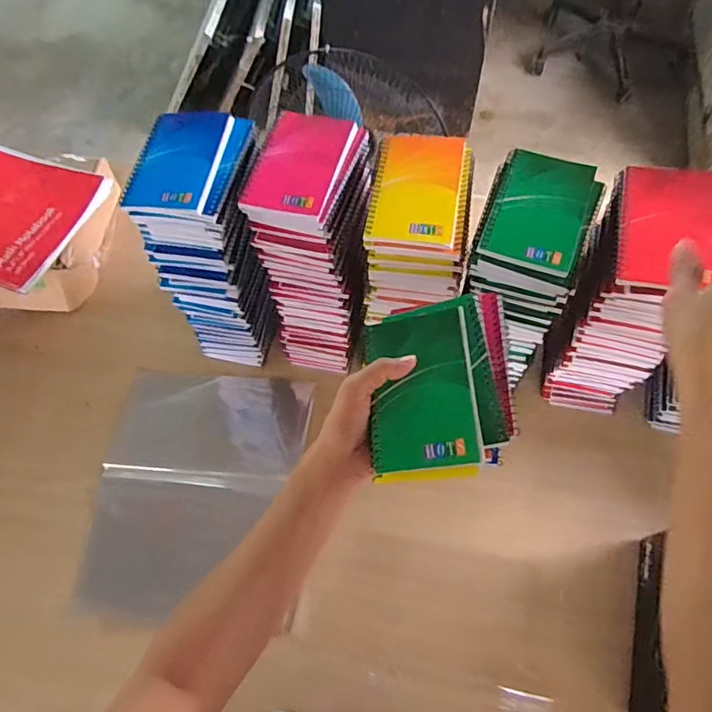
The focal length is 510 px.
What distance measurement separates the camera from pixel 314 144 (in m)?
0.538

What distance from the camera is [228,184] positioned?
53.0 cm

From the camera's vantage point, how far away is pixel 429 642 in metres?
0.576

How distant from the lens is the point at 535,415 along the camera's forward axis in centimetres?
63.2

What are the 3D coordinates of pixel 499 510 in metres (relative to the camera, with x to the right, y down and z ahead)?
(0.178, 0.193, 0.617)

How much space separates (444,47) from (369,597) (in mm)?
2125

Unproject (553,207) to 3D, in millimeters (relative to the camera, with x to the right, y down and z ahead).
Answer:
(176, -130, 472)

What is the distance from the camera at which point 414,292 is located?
0.539m

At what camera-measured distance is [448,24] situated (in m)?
2.025

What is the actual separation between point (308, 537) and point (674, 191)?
43.5cm

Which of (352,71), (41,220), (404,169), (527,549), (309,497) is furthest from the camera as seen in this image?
(352,71)

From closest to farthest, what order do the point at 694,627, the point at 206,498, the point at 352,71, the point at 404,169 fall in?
the point at 694,627, the point at 404,169, the point at 206,498, the point at 352,71

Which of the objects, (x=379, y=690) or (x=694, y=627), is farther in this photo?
(x=379, y=690)

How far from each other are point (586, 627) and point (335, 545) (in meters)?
0.295

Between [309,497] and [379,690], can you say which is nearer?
[309,497]

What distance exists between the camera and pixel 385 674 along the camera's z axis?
1.841 ft

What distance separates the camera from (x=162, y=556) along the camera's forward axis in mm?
684

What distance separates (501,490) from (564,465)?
8.1 cm

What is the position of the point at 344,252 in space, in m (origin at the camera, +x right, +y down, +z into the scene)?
(-0.013, -0.110, 0.565)

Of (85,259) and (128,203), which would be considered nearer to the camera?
(128,203)

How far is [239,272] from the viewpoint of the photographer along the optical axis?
604 millimetres

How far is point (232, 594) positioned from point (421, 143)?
0.453 metres

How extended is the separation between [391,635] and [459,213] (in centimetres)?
47.7
